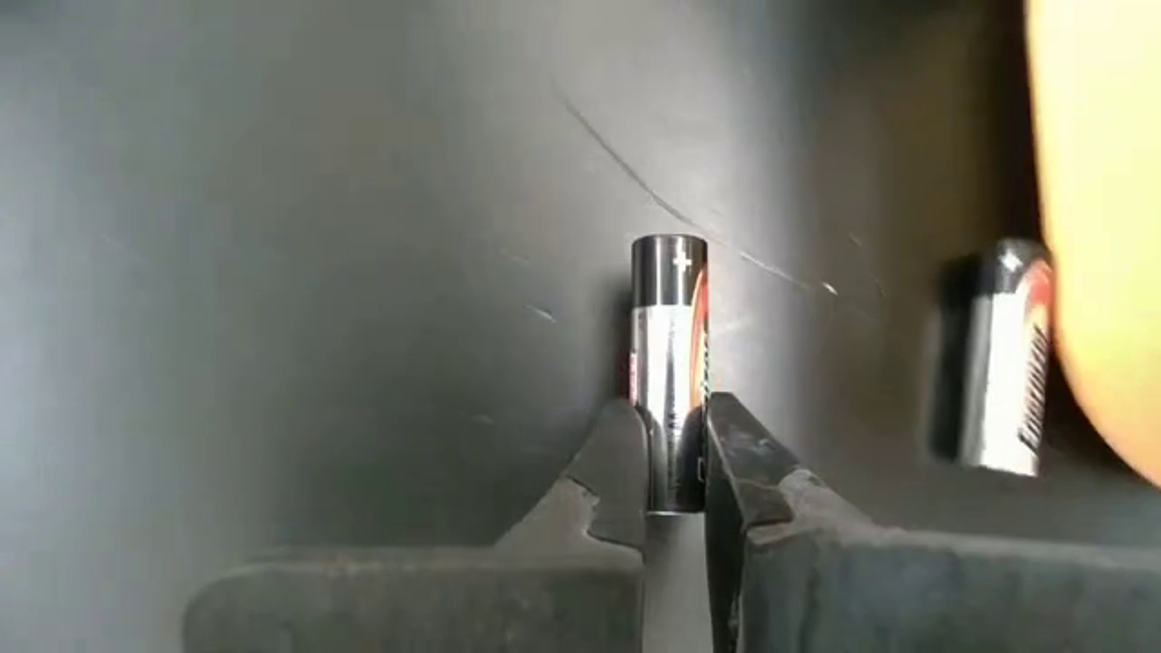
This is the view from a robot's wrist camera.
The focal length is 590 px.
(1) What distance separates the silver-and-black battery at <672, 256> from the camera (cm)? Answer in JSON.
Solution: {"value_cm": 10.6}
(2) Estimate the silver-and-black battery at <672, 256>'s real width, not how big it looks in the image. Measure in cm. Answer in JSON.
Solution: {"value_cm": 1.4}
